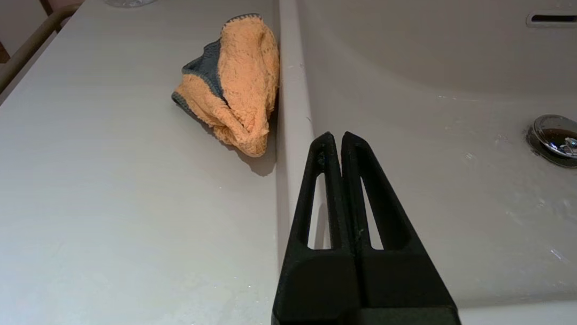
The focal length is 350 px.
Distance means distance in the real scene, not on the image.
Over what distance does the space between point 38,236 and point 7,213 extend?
0.03m

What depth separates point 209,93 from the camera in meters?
0.23

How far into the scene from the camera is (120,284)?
19.7 centimetres

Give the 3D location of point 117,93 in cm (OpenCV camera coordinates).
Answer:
(-15.0, -6.1, 31.2)

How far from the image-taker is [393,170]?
0.952ft

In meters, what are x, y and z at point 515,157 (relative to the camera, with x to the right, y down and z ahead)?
(0.207, -0.004, 0.304)

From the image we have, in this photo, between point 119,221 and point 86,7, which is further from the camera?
point 86,7

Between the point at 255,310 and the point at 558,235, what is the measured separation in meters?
0.23

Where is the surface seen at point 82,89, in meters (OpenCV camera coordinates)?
(-0.181, -0.064, 0.315)

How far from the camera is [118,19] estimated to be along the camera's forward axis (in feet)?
1.31

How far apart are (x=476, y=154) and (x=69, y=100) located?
0.36 m

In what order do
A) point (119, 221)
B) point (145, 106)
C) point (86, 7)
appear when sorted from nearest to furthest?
point (119, 221) < point (145, 106) < point (86, 7)

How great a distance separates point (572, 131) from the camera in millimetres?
311

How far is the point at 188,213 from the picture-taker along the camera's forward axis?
229 mm

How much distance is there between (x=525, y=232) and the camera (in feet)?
0.81

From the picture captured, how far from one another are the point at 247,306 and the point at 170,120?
0.17 m

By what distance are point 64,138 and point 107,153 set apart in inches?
1.61

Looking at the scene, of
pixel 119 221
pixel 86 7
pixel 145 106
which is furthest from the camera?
pixel 86 7

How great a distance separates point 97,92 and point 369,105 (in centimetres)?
25.5

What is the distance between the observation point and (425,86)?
15.13 inches

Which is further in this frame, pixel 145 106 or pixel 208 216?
pixel 145 106

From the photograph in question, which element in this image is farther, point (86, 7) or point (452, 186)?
point (86, 7)

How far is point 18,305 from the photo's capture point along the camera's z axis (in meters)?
0.19
